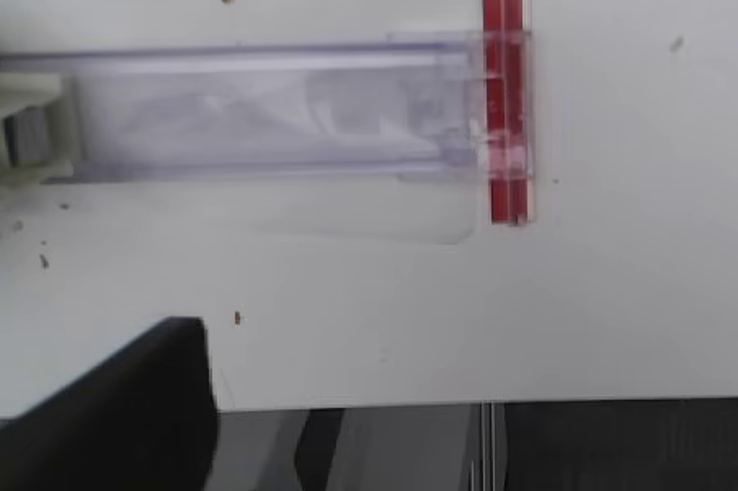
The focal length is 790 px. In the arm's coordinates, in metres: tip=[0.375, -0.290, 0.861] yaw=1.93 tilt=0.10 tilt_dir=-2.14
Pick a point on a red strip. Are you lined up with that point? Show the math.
Red strip: at (500, 111)
Spot straight below the gripper: (505, 175)
Offset right in the image ≈ -0.001 m
Offset up in the image ≈ 0.017 m
Image right, in the arm's axes = (cos(yaw), sin(yaw)) = (cos(1.93), sin(1.93)) = (-0.352, 0.936)
Image up, in the arm's axes = (-sin(yaw), cos(yaw)) = (-0.936, -0.352)
Move = offset right × image right + offset up × image up = -0.001 × (-0.352, 0.936) + 0.017 × (-0.936, -0.352) = (-0.016, -0.007) m
Goal = tip + move = (0.375, -0.290) + (-0.016, -0.007) = (0.359, -0.297) m
Distance to move = √((-0.016)² + (-0.007)²) = 0.017 m
Lined up (within 0.02 m)? 0.017 < 0.02, so yes
